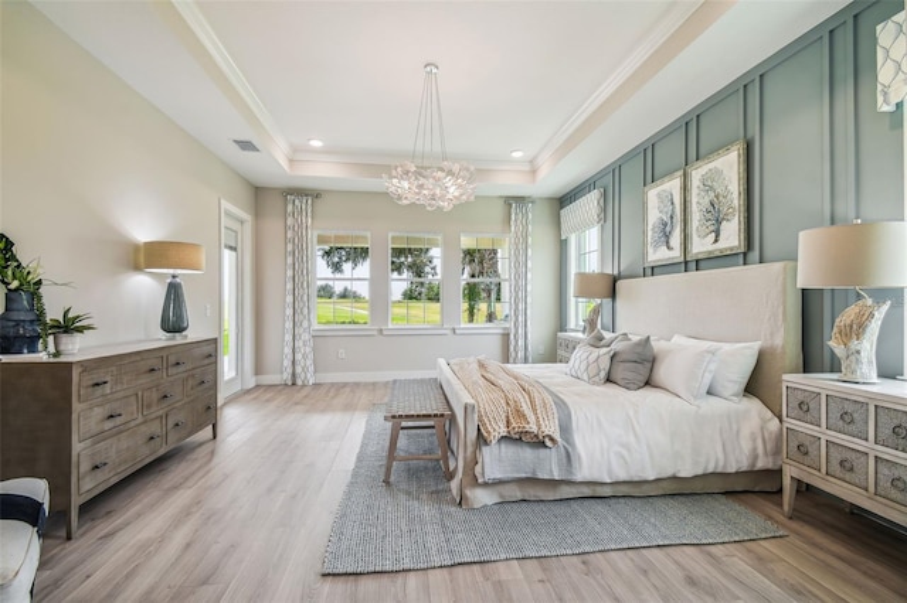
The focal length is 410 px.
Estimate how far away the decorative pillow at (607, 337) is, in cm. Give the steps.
Endpoints: (585, 338), (630, 338)
Real span ≈ 37.7 cm
Span in pixels = 630 - 585 = 45 px
Distance from the camera = focal length · real span / span in pixels = 410 · 37.7 / 45 = 343.5 cm
